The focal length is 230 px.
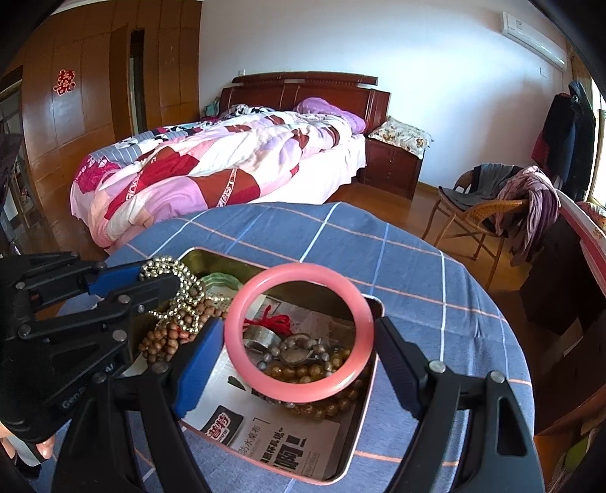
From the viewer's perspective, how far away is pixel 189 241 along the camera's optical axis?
0.29 meters

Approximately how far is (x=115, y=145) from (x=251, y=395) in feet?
6.38

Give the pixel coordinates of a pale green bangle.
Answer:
[220,283]

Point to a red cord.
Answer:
(273, 322)

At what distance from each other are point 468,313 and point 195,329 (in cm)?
28.2

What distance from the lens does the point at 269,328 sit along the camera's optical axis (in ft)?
0.65

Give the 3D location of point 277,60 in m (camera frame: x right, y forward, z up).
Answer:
(-0.204, 1.941, 2.271)

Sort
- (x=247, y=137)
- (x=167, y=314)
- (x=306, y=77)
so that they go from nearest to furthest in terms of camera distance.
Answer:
(x=167, y=314) < (x=247, y=137) < (x=306, y=77)

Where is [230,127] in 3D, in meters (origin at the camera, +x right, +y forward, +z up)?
(-0.357, 1.087, 0.712)

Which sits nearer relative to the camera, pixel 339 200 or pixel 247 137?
pixel 247 137

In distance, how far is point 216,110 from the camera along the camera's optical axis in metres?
2.47

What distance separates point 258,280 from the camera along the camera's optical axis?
0.13m

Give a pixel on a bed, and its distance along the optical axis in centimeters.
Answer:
(212, 163), 76.7 centimeters

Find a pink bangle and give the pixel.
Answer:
[299,332]

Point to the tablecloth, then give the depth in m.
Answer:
(417,273), 0.263 m

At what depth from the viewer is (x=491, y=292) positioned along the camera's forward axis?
100.2 cm

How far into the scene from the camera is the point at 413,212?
168.8cm

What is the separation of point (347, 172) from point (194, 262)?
1.52 m

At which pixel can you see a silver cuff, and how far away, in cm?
[261,339], 17.7 cm

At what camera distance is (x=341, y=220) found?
0.34 m

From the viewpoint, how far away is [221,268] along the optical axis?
0.751 ft

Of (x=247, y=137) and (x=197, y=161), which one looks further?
(x=247, y=137)

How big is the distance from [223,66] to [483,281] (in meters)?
3.68
